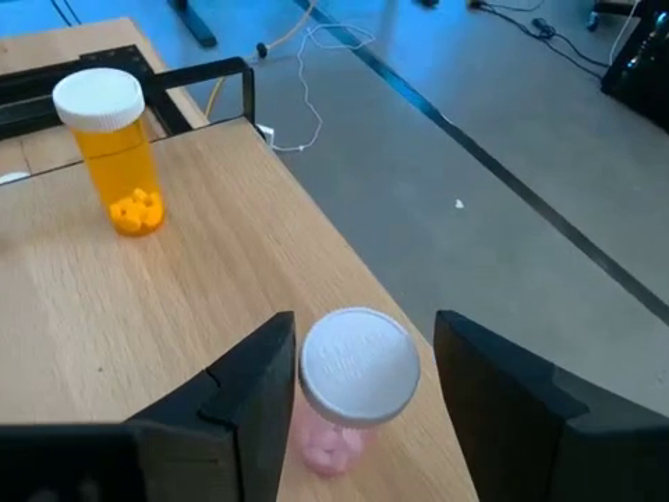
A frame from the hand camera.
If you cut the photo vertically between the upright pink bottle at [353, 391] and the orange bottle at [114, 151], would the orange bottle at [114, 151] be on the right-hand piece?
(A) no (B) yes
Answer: A
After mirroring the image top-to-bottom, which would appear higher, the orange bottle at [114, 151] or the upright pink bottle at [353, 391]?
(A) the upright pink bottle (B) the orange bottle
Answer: A
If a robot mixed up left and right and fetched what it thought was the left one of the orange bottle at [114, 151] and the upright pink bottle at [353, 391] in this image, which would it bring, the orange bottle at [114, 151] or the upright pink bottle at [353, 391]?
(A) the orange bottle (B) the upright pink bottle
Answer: B
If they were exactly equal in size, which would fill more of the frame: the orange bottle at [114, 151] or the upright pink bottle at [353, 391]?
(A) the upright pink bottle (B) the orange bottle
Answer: A
